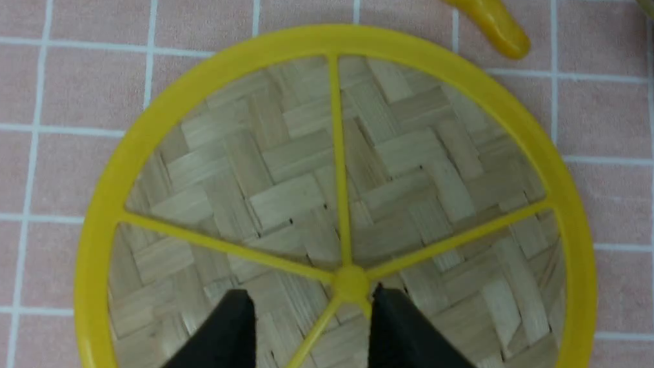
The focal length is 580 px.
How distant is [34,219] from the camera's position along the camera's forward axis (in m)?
0.248

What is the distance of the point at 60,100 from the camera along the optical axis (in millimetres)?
254

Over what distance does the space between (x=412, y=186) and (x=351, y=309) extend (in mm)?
56

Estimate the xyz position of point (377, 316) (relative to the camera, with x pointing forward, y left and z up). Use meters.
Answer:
(0.109, -0.009, -0.025)

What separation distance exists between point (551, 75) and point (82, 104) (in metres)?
0.215

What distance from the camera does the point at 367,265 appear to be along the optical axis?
0.231 meters

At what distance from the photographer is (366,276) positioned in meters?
0.226

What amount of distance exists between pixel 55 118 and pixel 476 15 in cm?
19.3

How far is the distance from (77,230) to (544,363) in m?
0.205

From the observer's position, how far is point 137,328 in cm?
23.0

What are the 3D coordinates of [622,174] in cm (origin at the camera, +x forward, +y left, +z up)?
(27.7, -13.6, 0.4)

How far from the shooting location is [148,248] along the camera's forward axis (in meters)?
0.235

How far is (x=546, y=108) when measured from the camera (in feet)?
0.907

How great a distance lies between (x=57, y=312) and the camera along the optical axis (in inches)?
9.63

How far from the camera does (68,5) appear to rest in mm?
259

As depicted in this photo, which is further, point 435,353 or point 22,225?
point 22,225

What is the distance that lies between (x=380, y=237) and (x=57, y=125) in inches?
5.87

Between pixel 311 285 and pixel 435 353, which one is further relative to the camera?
pixel 311 285

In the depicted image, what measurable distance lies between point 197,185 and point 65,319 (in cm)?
8.1

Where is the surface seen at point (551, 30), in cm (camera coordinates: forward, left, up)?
(28.1, -10.6, 7.3)
